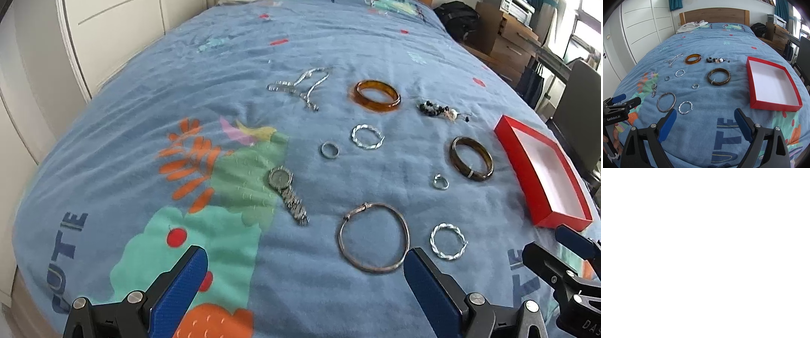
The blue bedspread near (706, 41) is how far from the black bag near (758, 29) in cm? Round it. 137
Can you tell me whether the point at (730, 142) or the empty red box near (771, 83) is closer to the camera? point at (730, 142)
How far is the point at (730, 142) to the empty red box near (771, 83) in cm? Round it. 24
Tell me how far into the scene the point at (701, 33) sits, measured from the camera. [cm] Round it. 80
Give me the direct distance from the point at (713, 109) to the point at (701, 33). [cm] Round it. 93
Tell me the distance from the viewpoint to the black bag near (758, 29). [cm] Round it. 97
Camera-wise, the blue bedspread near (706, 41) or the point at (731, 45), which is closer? point at (731, 45)
